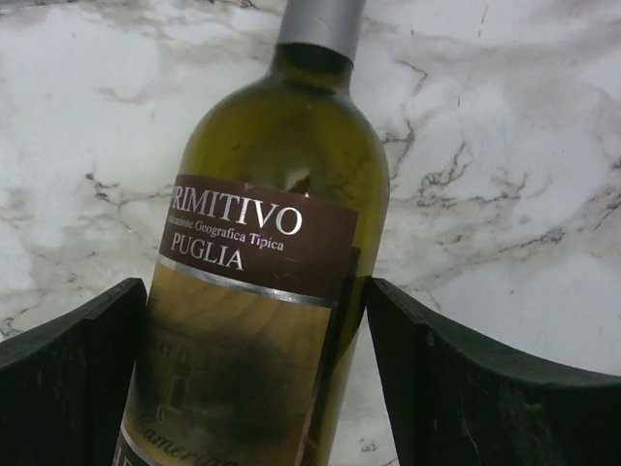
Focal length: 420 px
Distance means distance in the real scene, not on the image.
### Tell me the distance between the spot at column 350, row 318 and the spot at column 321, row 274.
0.8 inches.

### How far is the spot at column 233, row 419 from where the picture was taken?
4.2 inches.

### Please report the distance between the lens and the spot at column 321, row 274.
4.5 inches.

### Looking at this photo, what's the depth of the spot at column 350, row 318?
4.9 inches.

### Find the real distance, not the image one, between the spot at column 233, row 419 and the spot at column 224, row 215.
2.1 inches.

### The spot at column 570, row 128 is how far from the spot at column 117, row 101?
8.1 inches.

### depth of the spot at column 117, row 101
7.2 inches.

